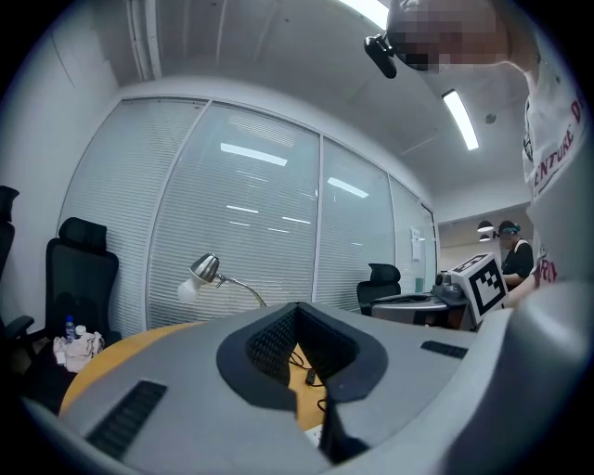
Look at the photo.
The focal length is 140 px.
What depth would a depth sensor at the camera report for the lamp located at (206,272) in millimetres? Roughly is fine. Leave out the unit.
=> 263
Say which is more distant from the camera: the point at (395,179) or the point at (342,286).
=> point at (395,179)
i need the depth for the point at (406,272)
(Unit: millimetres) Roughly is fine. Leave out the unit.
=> 1499
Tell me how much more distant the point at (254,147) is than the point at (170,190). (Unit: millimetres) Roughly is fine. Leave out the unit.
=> 256
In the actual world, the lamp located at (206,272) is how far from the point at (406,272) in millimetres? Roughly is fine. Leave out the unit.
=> 2076
